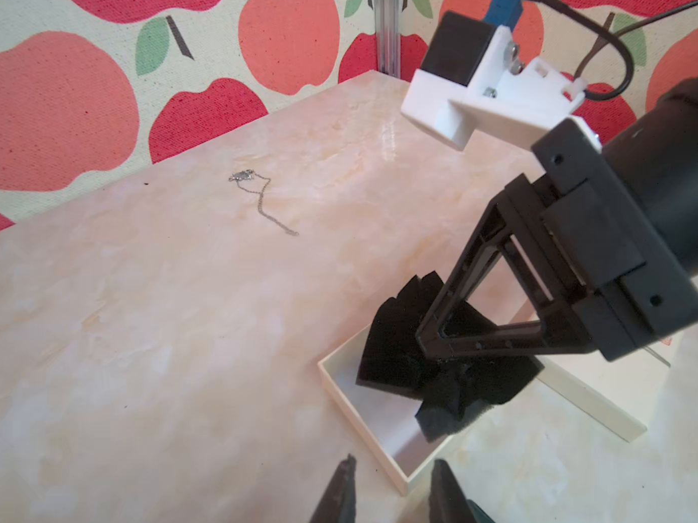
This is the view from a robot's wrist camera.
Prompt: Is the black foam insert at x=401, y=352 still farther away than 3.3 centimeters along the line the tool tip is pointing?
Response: Yes

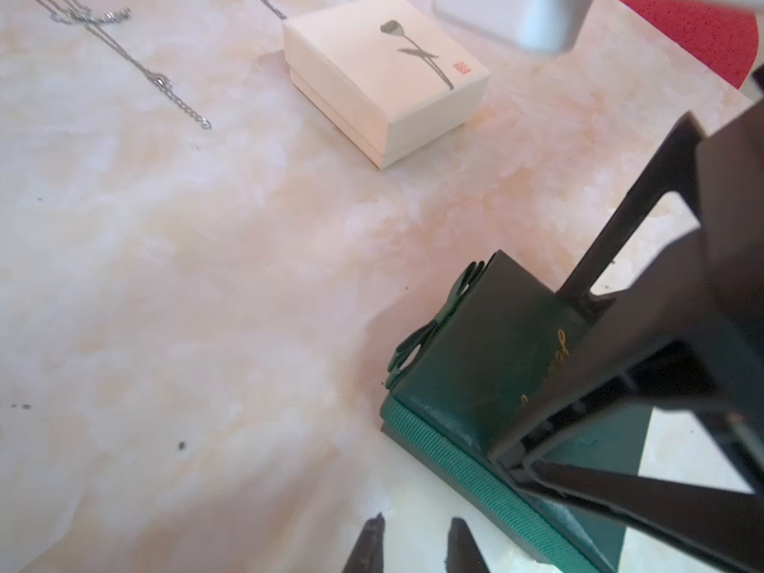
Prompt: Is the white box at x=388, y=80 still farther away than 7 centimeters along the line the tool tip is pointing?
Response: Yes

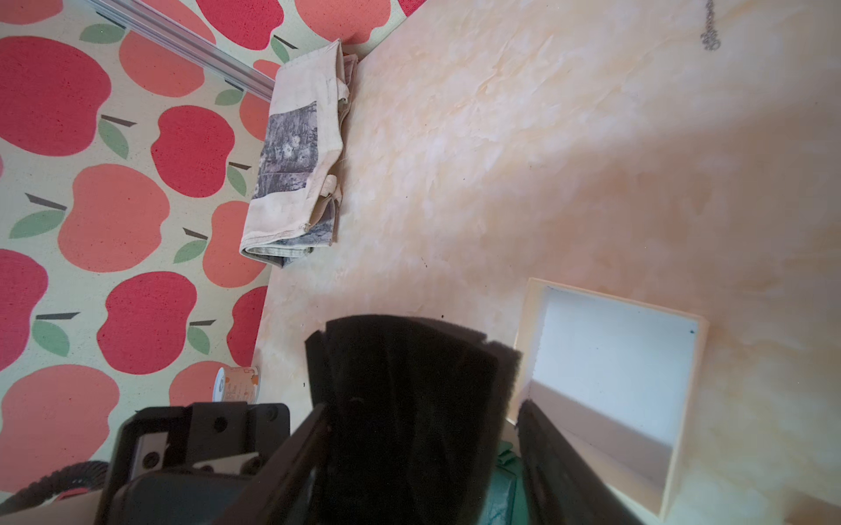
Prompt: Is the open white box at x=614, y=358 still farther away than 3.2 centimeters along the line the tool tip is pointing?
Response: Yes

